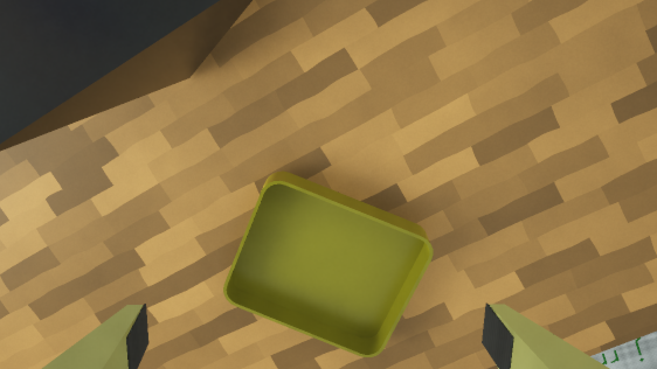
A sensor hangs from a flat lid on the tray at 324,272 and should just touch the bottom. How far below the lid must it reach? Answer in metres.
0.013
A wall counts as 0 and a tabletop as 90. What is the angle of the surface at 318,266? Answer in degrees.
90
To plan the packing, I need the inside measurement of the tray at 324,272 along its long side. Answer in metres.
0.083
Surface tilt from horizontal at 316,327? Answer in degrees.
89
